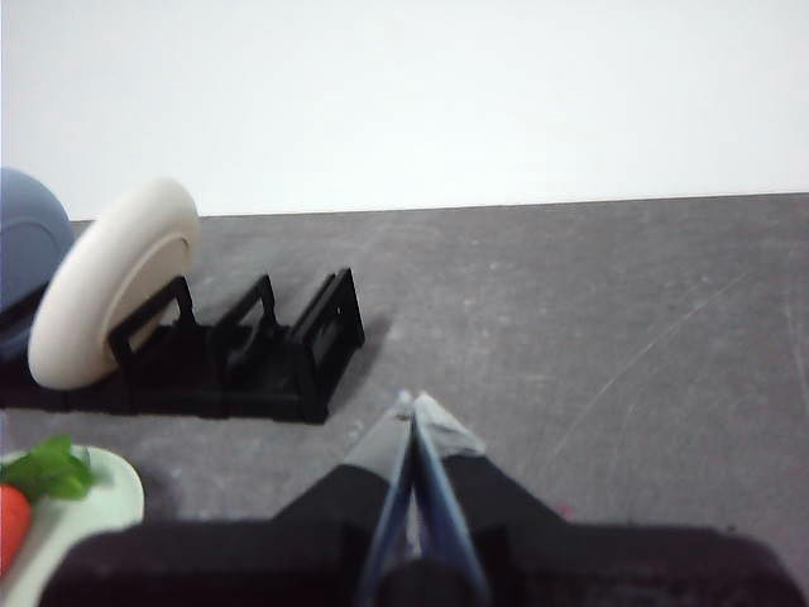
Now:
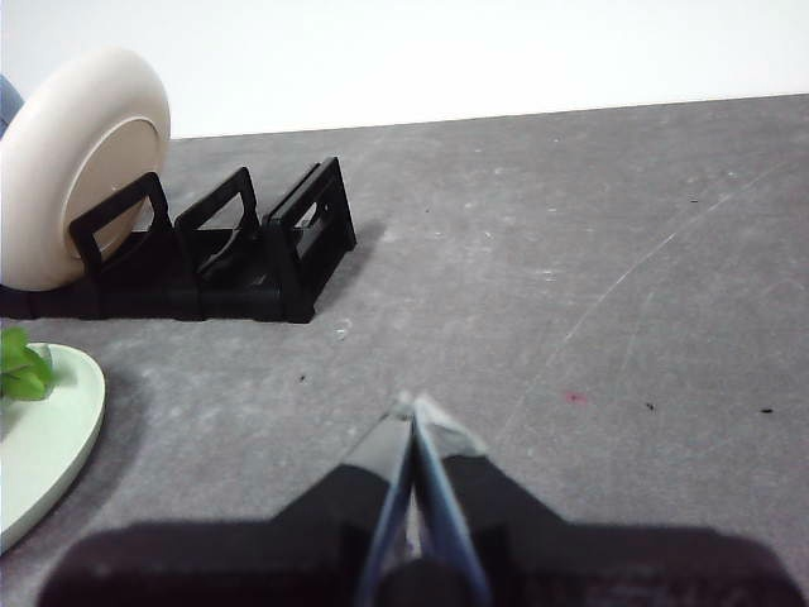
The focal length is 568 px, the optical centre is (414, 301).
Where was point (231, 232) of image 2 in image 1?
[251, 330]
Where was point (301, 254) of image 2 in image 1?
[318, 360]
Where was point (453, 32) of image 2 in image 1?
[452, 132]
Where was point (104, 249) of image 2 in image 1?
[135, 347]
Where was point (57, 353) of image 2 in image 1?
[96, 457]
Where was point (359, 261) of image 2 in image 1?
[368, 359]
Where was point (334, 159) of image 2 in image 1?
[347, 270]
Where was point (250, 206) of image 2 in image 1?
[270, 307]
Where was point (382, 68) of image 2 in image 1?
[386, 162]
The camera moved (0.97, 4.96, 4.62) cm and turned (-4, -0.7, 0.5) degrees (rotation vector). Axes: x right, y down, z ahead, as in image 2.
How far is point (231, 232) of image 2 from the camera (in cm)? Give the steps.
Match in image 1: (251, 330)
Lens distortion: small
Corrected for the turn = (251, 330) rotated by (4, 0.7, -0.5) degrees = (259, 292)
Disparity in y = 292 - 232 = 60 px
Pixels from centre = 292 - 301 = -9 px
Depth = (focal length × move down - pixels from centre × move ahead) / disparity = (568 × 4.96 - (-9) × 4.62) / 60 = (2817.28 - (-41.58)) / 60 = 2858.86 / 60 = 47.6 cm
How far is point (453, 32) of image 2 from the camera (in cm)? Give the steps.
Match in image 1: (452, 132)
Lens distortion: small
Corrected for the turn = (452, 132) rotated by (4, 0.7, -0.5) degrees = (458, 87)
Disparity in y = 87 - 32 = 55 px
Pixels from centre = 87 - 301 = -214 px
Depth = (focal length × move down - pixels from centre × move ahead) / disparity = (568 × 4.96 - (-214) × 4.62) / 55 = (2817.28 - (-988.68)) / 55 = 3805.96 / 55 = 69.2 cm
